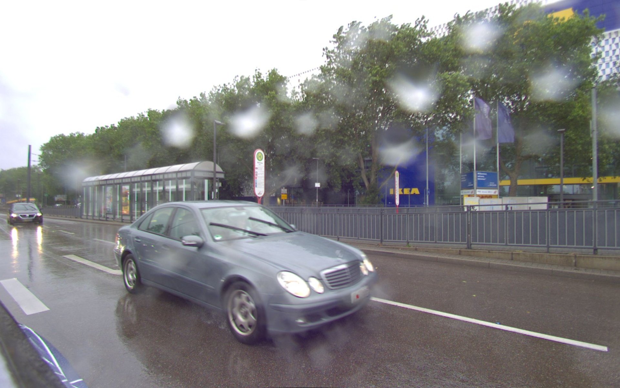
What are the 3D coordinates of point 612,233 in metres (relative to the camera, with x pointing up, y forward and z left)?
(-0.70, 5.67, -5.41)

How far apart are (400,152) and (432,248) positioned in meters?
26.2

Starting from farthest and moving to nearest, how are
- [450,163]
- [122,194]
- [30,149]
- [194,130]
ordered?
1. [30,149]
2. [194,130]
3. [450,163]
4. [122,194]

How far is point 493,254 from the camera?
6.70m

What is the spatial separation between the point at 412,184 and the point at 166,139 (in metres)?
43.3

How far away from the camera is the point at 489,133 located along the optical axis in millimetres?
28583

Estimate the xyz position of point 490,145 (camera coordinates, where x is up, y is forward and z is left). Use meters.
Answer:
(5.15, 36.35, -20.95)

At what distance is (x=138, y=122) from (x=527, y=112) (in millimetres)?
63918

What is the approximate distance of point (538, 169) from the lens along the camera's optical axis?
46.6m

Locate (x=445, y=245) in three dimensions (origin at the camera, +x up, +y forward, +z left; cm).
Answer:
(-122, 767, -334)

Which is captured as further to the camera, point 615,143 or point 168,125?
point 168,125

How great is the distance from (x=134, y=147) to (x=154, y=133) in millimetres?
16706

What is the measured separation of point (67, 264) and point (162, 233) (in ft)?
14.5

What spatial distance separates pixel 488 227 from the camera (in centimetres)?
692

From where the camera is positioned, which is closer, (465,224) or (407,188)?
(465,224)

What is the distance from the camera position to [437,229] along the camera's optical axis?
7.63 m

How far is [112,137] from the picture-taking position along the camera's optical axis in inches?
2383

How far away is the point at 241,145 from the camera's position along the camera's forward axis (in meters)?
43.8

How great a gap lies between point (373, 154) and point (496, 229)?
105 feet

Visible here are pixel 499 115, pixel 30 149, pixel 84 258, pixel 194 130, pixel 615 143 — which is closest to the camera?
pixel 84 258

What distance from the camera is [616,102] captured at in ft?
95.7

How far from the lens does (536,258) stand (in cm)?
629

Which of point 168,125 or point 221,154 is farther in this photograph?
point 221,154
